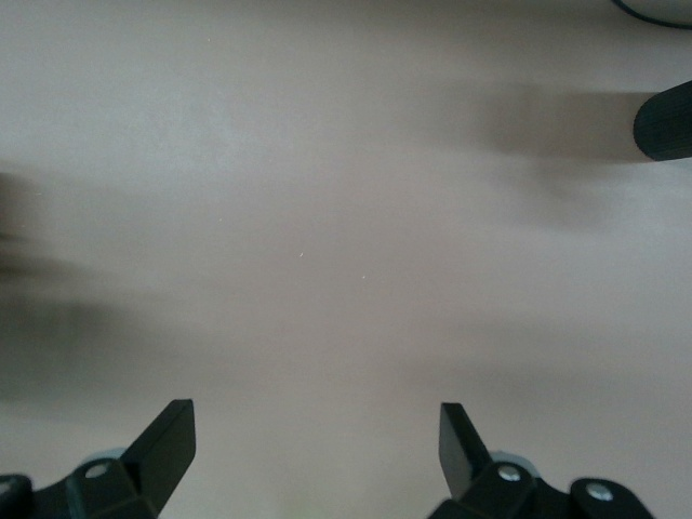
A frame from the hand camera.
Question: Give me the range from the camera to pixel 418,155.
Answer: about 60.6 cm

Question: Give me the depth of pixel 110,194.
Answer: about 62.4 cm

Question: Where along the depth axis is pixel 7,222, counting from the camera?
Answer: about 63.3 cm

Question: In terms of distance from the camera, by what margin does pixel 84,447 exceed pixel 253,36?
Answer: about 9.3 cm

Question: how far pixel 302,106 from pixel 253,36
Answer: about 11.8 cm

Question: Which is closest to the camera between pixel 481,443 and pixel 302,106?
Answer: pixel 481,443

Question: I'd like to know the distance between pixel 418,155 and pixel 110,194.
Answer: about 46.2 cm

